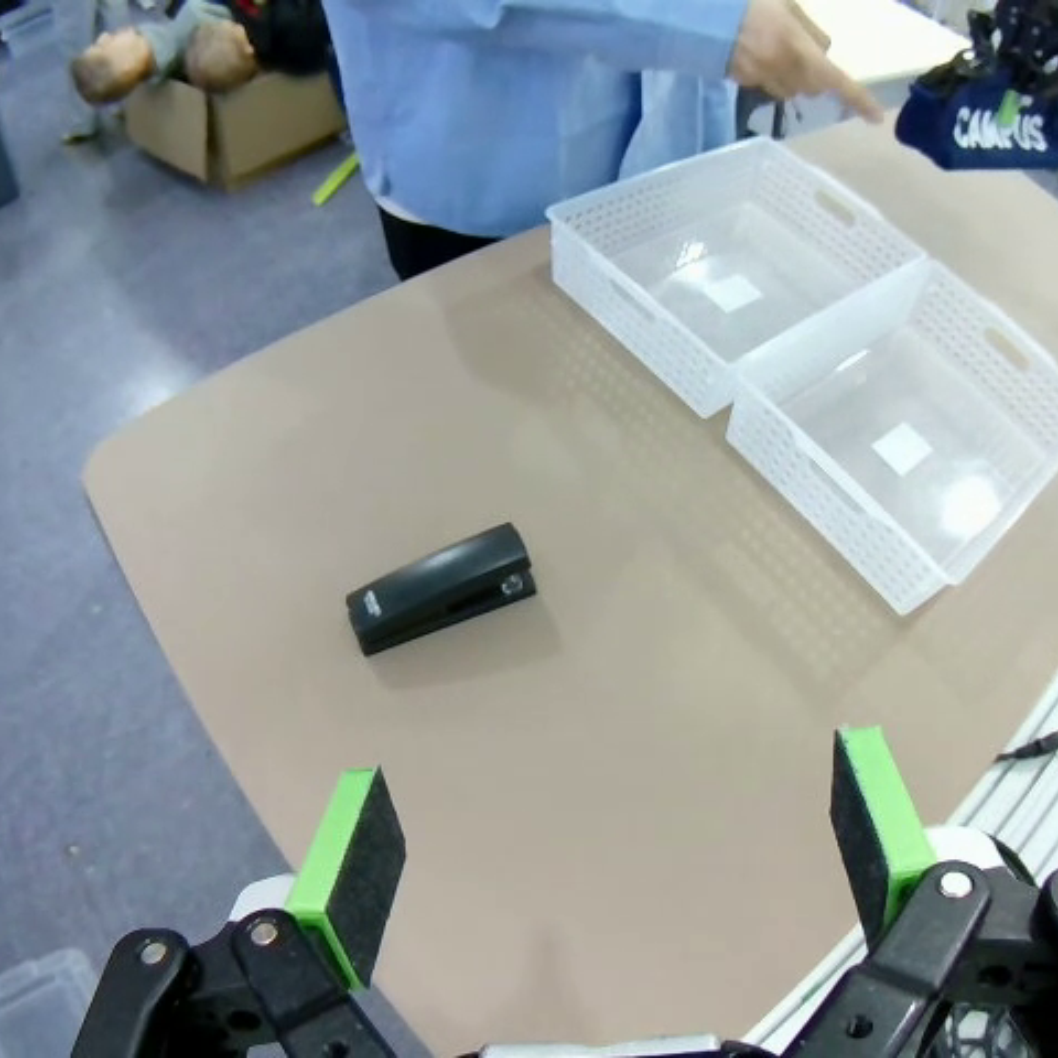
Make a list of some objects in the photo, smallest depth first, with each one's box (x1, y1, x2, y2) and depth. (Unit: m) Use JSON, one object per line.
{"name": "black stapler", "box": [346, 522, 536, 655], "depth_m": 0.480}
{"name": "white plastic basket", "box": [549, 139, 921, 417], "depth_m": 0.713}
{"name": "cardboard box", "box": [123, 73, 346, 190], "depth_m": 1.972}

